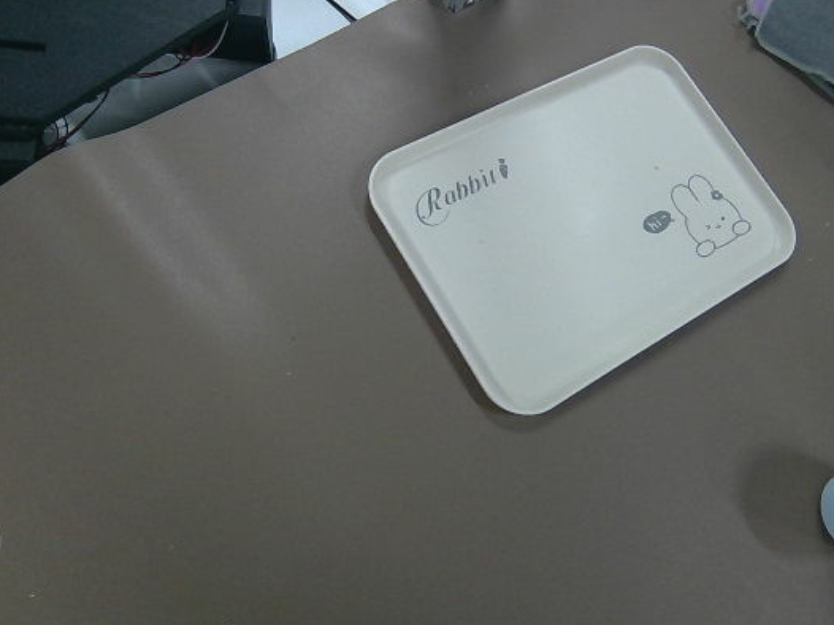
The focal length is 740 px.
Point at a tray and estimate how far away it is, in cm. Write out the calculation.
Position in the image: (568, 224)
Edge pixels: (510, 100), (658, 338)
Size in pixels = sqrt((658 - 510)^2 + (338 - 100)^2) = 280 px
Actual size ≈ 22.3 cm
Distance from the camera = focal length * actual size / size in pixels = 740 * 22.3 / 280 = 58.9 cm
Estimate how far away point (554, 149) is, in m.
0.592
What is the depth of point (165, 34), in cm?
52.6
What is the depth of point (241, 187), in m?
0.524
